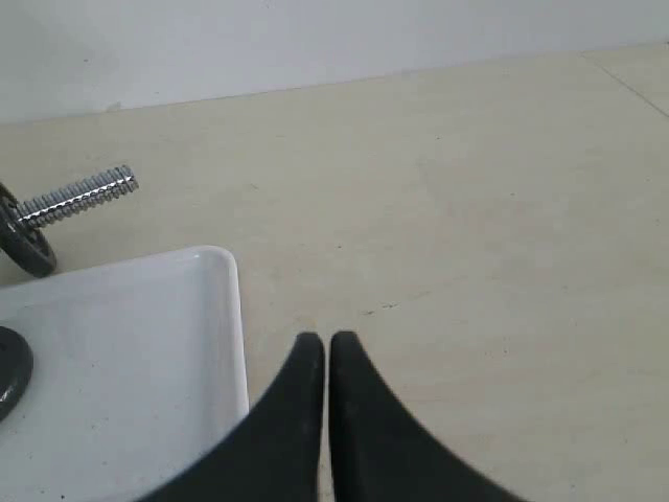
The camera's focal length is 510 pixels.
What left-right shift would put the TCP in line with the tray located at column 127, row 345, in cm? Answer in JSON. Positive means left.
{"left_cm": 13.4}
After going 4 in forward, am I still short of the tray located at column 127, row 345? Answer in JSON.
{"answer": true}
